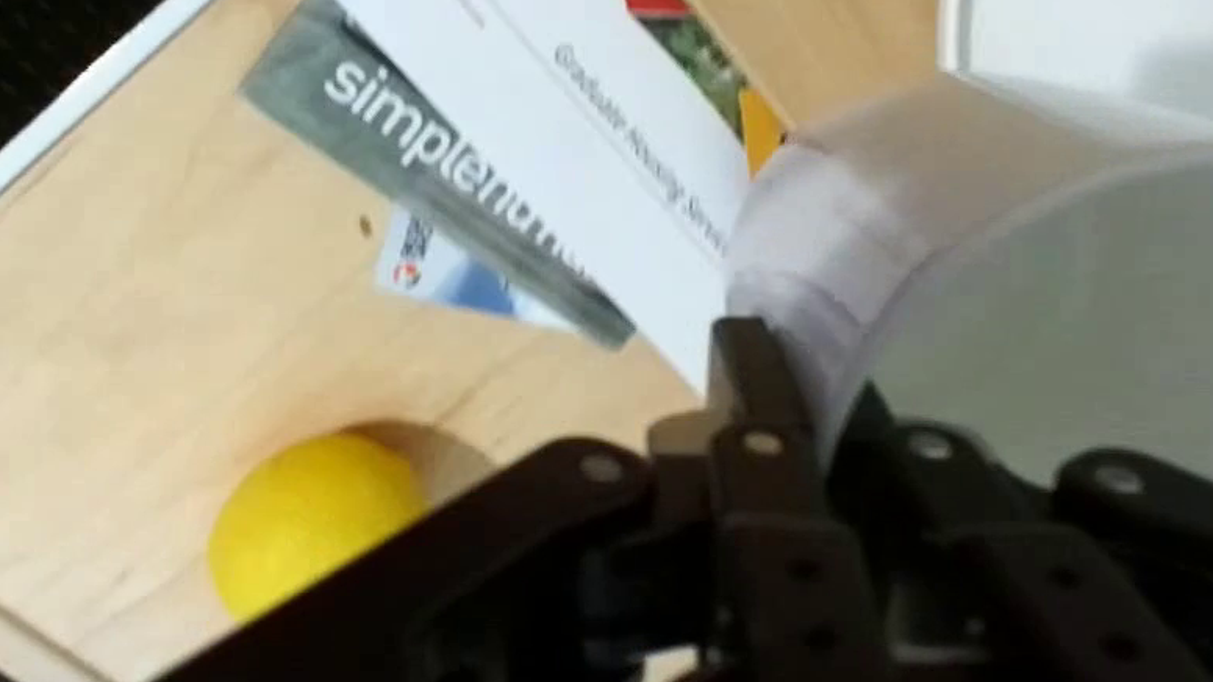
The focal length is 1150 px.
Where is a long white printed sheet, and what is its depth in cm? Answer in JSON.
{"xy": [536, 72], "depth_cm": 35.7}
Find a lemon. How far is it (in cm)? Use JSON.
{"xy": [308, 523], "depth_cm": 35.4}
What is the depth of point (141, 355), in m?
0.374
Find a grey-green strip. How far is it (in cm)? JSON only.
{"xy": [436, 163], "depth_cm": 36.5}
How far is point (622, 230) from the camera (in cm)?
38.4
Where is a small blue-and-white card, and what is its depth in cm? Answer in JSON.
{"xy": [465, 280], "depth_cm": 38.3}
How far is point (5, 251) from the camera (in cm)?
35.4
